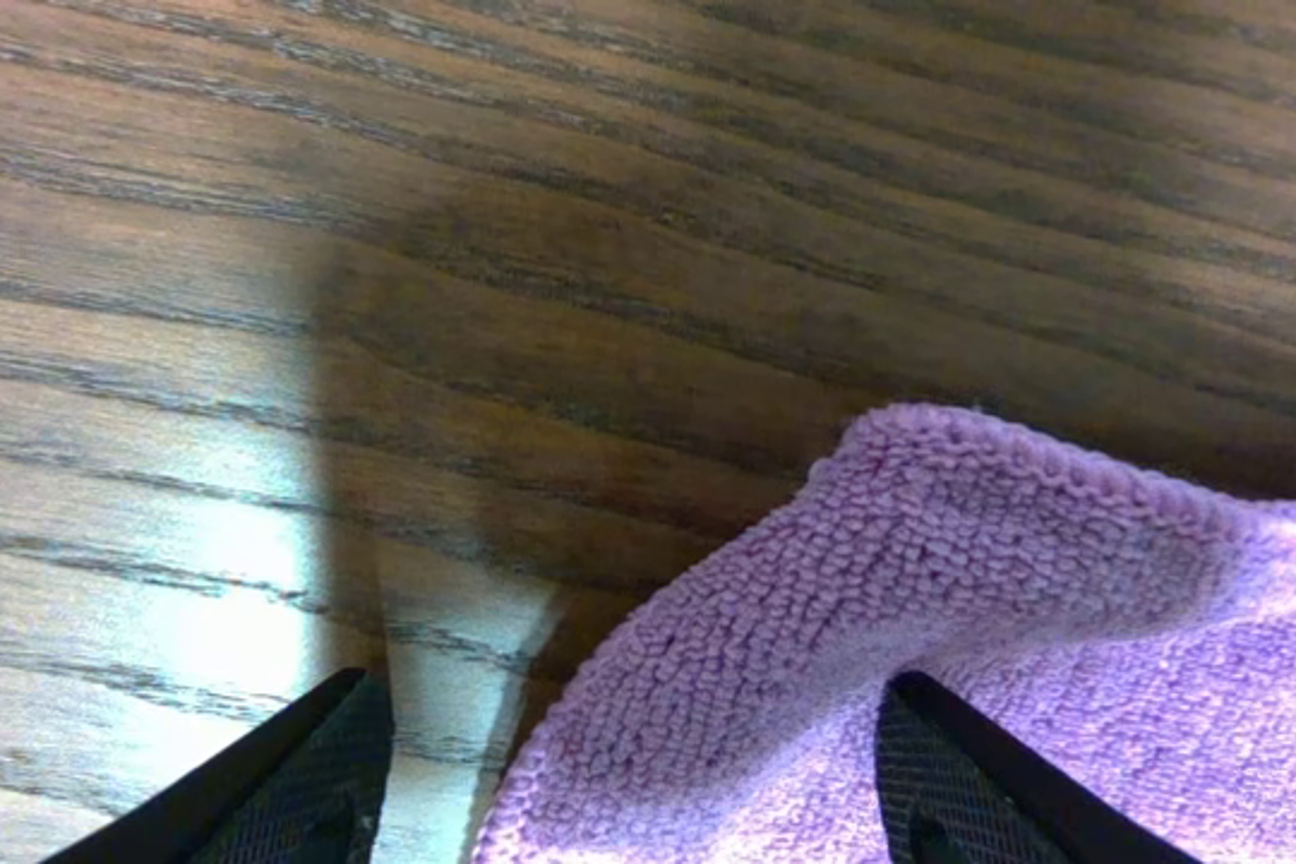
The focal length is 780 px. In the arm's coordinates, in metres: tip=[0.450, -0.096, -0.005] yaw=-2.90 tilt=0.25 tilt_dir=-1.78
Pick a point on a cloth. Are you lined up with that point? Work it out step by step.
Cloth: pixel (1143, 613)
Where the gripper would land: (617, 708)
Offset right in the image ≈ 0.065 m
Offset up in the image ≈ 0.012 m
Image right, in the arm's axes = (cos(yaw), sin(yaw)) = (cos(-2.90), sin(-2.90)) = (-0.971, -0.239)
Image up, in the arm's axes = (-sin(yaw), cos(yaw)) = (0.239, -0.971)
Move = offset right · image right + offset up · image up = 0.065 · (-0.971, -0.239) + 0.012 · (0.239, -0.971) = (-0.060, -0.027) m
New position = tip + move = (0.450, -0.096) + (-0.060, -0.027) = (0.390, -0.123) m
Length of the move = √((-0.060)² + (-0.027)²) = 0.066 m
Lined up (within 0.02 m)? 0.066 ≥ 0.02, so no
